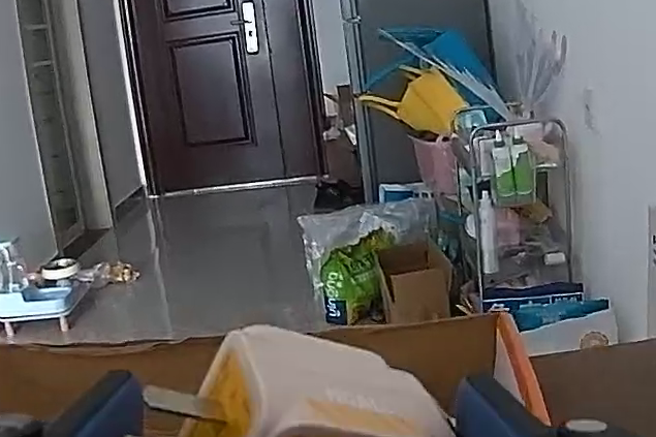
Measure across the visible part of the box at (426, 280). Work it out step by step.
Physical size ≈ 20.4 cm
Endpoints: (380, 288), (452, 276)
Size in the image = √((452 − 380)² + (288 − 276)²) = 73 px
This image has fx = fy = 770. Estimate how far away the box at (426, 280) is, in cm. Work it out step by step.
Depth = focal length × physical size / size in the image = 770 × 20.4 / 73 = 215.2 cm
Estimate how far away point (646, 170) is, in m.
1.34
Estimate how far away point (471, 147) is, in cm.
186.6
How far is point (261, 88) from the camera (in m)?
4.59
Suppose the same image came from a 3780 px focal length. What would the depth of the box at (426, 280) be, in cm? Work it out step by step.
Depth = focal length × physical size / size in the image = 3780 × 20.4 / 73 = 1056.3 cm
